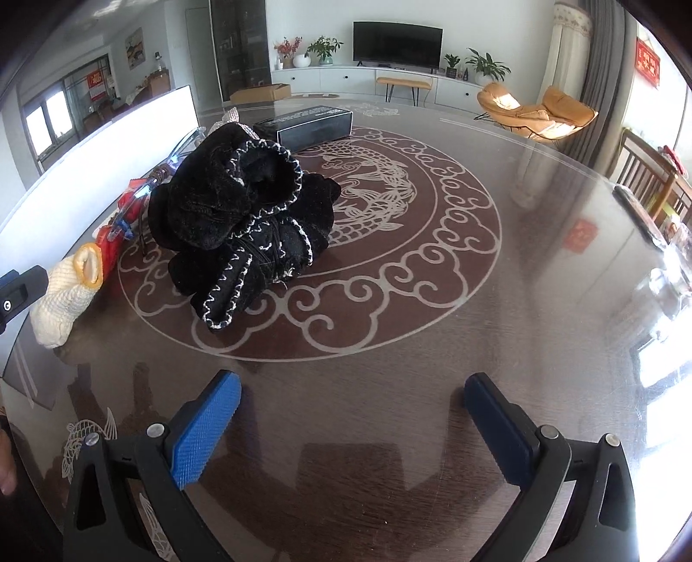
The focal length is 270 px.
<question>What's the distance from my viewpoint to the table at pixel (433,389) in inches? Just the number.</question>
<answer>4.3</answer>
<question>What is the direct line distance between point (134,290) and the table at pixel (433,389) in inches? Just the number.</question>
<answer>7.8</answer>
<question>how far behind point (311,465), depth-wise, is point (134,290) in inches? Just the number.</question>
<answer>2.1</answer>
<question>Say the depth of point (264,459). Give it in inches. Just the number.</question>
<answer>3.5</answer>
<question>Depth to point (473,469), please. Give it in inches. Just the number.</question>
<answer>3.4</answer>
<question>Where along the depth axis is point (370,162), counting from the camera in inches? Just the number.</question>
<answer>9.1</answer>
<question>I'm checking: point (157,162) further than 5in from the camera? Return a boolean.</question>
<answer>True</answer>
